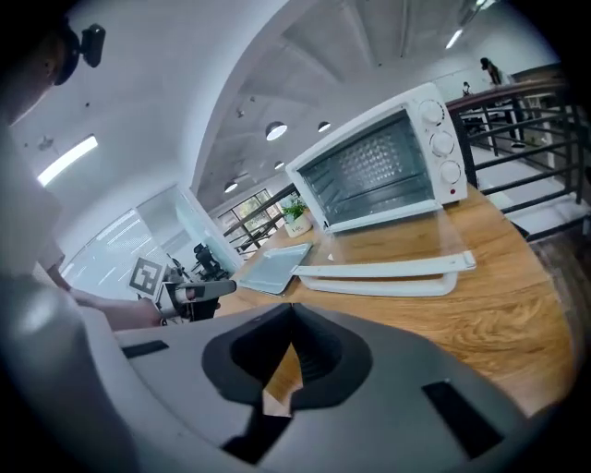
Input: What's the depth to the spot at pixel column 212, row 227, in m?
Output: 2.748 metres
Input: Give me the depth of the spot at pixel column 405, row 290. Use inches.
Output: 6.8 inches
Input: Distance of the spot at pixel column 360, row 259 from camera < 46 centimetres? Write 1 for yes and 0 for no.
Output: 1
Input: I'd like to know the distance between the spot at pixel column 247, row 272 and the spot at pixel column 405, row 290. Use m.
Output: 0.619 metres
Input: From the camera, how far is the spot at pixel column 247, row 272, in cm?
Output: 64.1 centimetres
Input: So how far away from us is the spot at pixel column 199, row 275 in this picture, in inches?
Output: 125.0 inches
